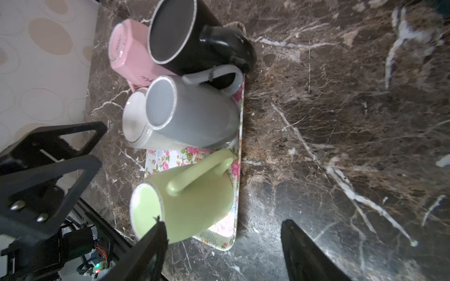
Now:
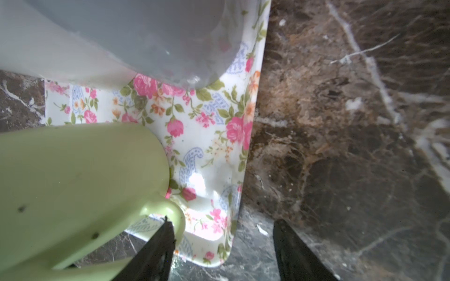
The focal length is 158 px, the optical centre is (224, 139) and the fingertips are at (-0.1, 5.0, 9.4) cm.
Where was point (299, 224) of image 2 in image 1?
[276, 223]
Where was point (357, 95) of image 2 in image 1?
[292, 146]
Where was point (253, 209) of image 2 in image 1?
[249, 215]
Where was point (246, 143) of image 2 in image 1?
[238, 176]
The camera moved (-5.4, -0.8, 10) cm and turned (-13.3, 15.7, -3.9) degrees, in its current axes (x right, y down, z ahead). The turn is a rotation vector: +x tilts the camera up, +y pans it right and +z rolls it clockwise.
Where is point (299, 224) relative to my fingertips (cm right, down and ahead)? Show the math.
In image 1: (276, 223)
Lens distortion: small
Corrected for the turn = (276, 223) rotated by (13.3, -15.7, 3.9) degrees = (225, 179)
Parallax in x = 225 − 299 = -74 px
Pixels from centre = 225 − 224 = 1 px
Depth = (focal length × move right − pixels from centre × move ahead) / parallax = (158 × (-5.4) − 1 × 10) / (-74) = (-853.2 − 10) / (-74) = -863.2 / (-74) = 11.7 cm
Right of the camera ≈ 5.6 cm
Down from the camera ≈ 5.9 cm
From the fingertips = (right, down, depth) − fingertips = (5.6, 5.9, 11.7) − (-0.1, 5.0, 9.4) = (5.7, 0.9, 2.3) cm
Between the fingers? no
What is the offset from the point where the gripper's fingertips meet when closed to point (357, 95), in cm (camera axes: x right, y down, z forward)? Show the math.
In image 1: (292, 146)
Lens distortion: small
Corrected for the turn = (292, 146) rotated by (13.3, -15.7, 3.9) degrees = (246, 113)
Parallax in x = 246 − 357 = -111 px
Pixels from centre = 246 − 224 = 22 px
Depth = (focal length × move right − pixels from centre × move ahead) / parallax = (158 × (-5.4) − 22 × 10) / (-111) = (-853.2 − 220) / (-111) = -1073.2 / (-111) = 9.7 cm
Right of the camera ≈ 8.2 cm
Down from the camera ≈ -2.5 cm
From the fingertips = (right, down, depth) − fingertips = (8.2, -2.5, 9.7) − (-0.1, 5.0, 9.4) = (8.3, -7.5, 0.3) cm
Between the fingers? no
